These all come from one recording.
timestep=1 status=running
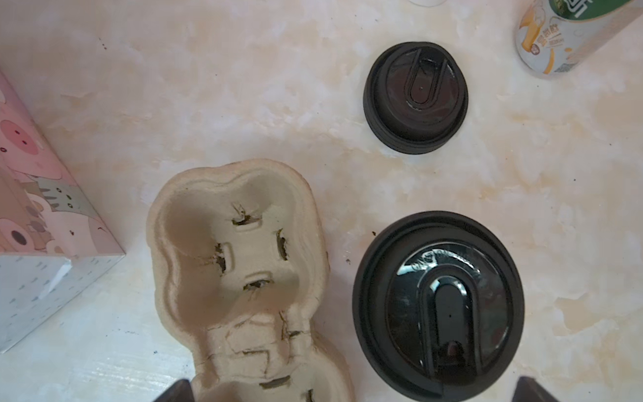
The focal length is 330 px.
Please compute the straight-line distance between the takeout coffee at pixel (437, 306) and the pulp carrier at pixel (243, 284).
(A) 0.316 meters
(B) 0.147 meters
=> (B) 0.147 meters
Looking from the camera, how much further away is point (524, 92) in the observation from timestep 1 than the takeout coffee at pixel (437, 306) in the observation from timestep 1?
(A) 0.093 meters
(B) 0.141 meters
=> (B) 0.141 meters
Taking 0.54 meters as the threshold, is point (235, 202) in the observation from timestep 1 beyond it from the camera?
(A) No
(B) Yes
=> (A) No
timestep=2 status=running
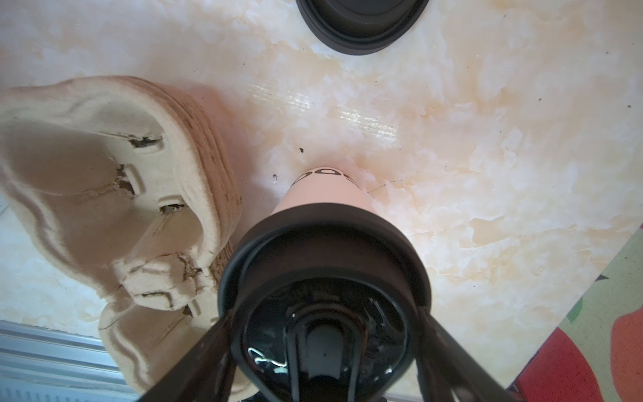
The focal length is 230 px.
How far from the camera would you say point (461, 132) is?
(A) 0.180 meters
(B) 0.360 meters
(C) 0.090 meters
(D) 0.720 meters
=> (A) 0.180 meters
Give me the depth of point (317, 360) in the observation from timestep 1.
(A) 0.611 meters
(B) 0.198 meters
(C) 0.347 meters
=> (B) 0.198 meters
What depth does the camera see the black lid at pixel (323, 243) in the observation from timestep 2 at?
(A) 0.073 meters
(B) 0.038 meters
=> (A) 0.073 meters
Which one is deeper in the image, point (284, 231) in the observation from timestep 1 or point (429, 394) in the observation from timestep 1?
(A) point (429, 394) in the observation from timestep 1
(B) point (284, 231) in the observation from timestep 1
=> (B) point (284, 231) in the observation from timestep 1
